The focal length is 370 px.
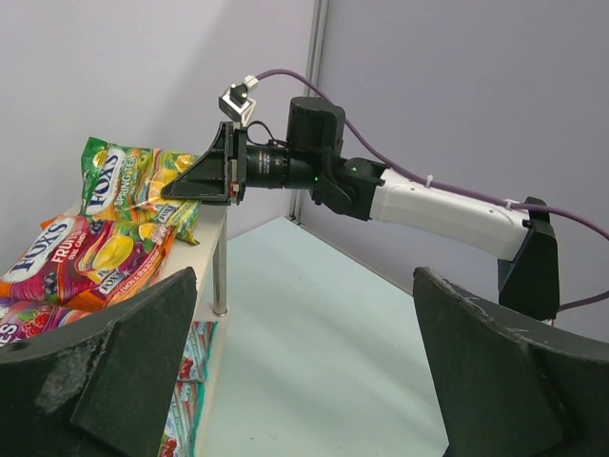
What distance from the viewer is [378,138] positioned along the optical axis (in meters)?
0.936

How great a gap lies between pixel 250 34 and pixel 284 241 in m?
0.536

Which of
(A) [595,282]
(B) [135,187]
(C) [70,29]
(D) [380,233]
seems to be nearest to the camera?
(B) [135,187]

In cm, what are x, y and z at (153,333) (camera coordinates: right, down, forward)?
(-4.5, 3.0, 10.9)

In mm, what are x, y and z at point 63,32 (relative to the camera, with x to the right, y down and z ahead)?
(-362, -293, 544)

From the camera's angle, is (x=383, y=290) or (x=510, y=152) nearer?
(x=510, y=152)

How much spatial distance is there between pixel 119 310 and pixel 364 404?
2.233 ft

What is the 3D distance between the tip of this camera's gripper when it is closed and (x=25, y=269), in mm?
325

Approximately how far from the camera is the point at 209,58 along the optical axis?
0.743m

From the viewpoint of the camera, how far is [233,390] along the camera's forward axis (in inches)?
26.52

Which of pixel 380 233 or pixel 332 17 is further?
pixel 380 233

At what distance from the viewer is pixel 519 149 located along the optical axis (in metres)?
0.733

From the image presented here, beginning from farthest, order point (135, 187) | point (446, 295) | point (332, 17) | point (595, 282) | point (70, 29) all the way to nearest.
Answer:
point (332, 17), point (595, 282), point (70, 29), point (135, 187), point (446, 295)

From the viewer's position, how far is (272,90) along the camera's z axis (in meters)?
0.912

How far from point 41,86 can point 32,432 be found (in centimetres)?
65.5

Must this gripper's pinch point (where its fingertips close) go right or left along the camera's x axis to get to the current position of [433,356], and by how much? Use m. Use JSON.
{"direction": "right", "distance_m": 0.044}

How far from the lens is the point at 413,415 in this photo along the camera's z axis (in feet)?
2.245

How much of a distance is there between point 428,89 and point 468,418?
32.54 inches

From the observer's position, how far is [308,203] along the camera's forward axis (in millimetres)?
1188

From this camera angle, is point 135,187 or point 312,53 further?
point 312,53

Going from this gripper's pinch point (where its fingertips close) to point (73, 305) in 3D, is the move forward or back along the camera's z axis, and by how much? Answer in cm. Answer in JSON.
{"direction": "forward", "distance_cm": 18.6}

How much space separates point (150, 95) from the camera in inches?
27.07

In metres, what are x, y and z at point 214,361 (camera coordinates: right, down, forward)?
(-0.163, 0.226, 0.645)

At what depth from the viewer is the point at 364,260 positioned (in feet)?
3.651

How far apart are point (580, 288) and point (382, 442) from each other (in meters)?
0.502

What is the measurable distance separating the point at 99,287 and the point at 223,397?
40.3cm

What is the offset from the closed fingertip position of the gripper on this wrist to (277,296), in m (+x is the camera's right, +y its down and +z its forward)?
(-0.071, 0.137, 0.738)
